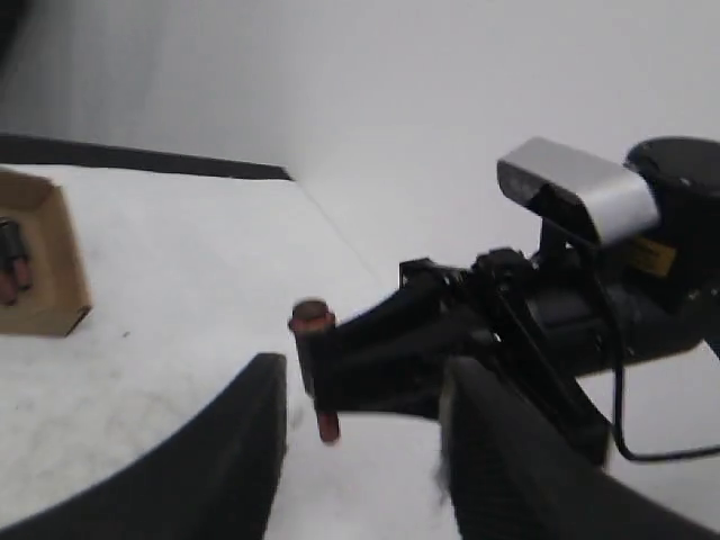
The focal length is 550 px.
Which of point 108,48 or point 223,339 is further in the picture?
point 108,48

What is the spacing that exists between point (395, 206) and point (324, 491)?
461 millimetres

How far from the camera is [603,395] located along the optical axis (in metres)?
0.708

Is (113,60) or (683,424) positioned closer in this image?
(683,424)

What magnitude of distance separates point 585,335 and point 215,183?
63.5 centimetres

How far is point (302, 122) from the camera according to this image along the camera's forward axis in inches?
37.27

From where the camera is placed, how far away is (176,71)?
1098mm

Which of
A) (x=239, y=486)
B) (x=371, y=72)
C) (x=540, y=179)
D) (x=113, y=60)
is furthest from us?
(x=113, y=60)

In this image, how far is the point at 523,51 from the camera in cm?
72.0

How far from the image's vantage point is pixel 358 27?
85.7 centimetres

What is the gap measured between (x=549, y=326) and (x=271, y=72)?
838mm

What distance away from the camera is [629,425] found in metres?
0.693

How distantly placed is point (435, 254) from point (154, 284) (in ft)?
1.366

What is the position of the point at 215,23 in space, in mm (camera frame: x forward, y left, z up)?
(1020, 266, 406)

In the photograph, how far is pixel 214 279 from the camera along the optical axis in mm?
631

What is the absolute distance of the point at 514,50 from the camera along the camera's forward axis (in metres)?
0.727

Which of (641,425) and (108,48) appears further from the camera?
(108,48)

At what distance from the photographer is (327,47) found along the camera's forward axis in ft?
2.931

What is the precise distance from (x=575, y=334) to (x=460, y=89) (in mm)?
599

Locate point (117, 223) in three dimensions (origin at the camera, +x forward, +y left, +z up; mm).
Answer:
(597, 260, 24)

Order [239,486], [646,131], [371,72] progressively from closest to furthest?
[239,486] → [646,131] → [371,72]

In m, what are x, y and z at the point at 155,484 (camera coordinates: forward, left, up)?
(0.068, 0.025, -0.029)

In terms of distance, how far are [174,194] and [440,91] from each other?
0.392 metres
